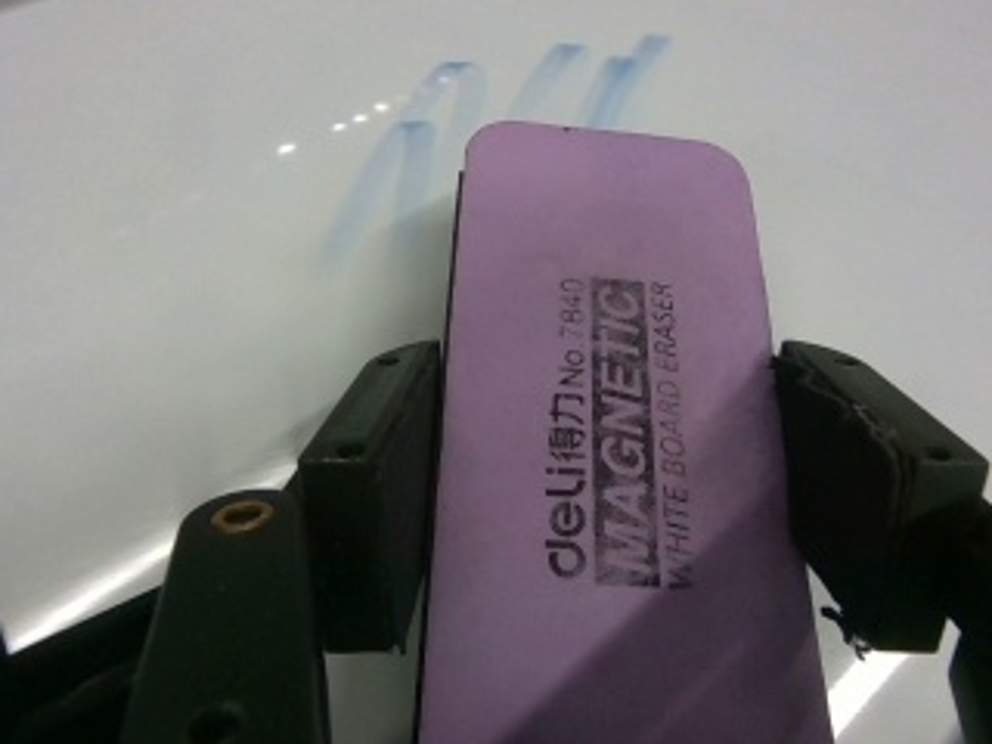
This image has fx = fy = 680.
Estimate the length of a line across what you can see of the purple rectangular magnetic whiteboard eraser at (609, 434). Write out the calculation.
True size ~ 4.4 cm
Opposite edges: (444, 434), (779, 434)
Size in pixels = 779 - 444 = 335 px
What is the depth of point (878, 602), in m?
0.070
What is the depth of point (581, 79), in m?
0.167
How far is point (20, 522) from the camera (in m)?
0.108
